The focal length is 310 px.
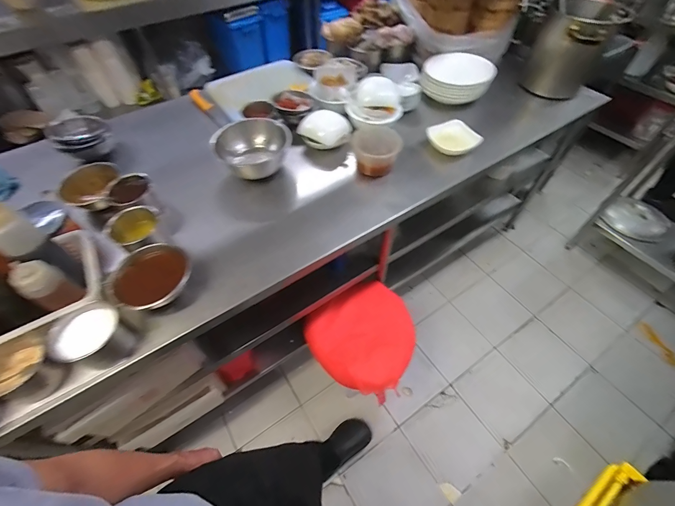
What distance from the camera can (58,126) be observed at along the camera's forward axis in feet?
3.554

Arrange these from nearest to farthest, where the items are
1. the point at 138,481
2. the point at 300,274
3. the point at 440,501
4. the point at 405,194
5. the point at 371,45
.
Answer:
the point at 138,481
the point at 300,274
the point at 405,194
the point at 440,501
the point at 371,45

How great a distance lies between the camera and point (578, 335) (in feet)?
5.028

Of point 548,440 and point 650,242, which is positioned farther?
point 650,242

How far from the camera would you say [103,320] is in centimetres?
65.6

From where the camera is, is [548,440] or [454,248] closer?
[548,440]

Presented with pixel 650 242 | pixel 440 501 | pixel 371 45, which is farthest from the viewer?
pixel 650 242

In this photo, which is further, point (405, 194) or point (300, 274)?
point (405, 194)

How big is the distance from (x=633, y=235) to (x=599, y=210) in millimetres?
263

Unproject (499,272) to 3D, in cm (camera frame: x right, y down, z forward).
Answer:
(88.1, 10.8, 171.0)

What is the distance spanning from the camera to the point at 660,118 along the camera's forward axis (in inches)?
75.76

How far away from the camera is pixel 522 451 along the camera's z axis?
1255 mm

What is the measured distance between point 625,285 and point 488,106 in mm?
1254

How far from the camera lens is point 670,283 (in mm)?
1615

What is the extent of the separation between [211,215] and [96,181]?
0.400m

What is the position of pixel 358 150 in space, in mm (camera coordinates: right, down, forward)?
(67, -325, 992)

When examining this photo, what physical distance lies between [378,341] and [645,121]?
233.7cm

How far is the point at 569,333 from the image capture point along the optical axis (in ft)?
5.054

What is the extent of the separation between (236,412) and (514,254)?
1.608 m

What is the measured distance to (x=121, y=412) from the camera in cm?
78.4

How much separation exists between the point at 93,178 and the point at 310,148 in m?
0.719

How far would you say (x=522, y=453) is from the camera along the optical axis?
4.105ft

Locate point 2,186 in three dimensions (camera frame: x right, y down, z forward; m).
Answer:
(-1.102, -0.219, 1.032)
